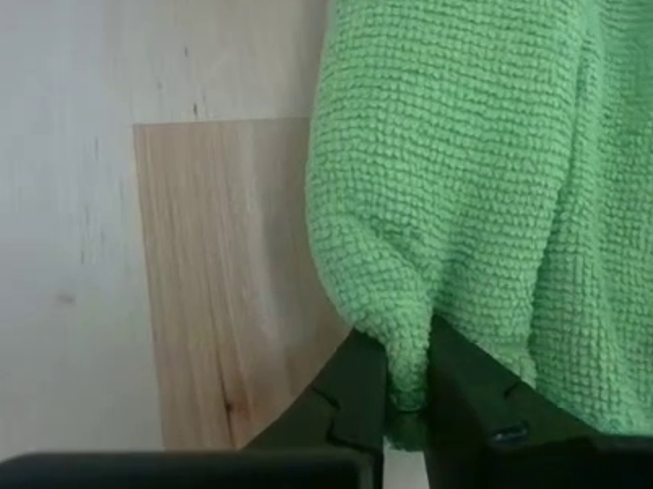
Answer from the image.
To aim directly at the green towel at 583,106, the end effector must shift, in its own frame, up.
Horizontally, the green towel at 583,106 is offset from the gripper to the right.
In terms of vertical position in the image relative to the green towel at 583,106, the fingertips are further down.
